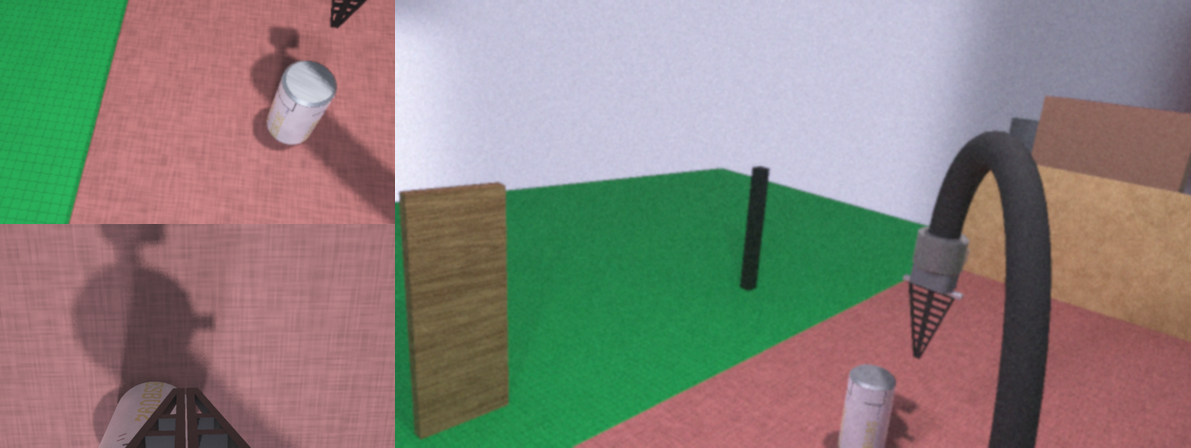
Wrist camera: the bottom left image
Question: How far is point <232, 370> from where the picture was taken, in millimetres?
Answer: 287 millimetres

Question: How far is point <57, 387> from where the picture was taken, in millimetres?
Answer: 288 millimetres

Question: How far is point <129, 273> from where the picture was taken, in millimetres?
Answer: 267 millimetres

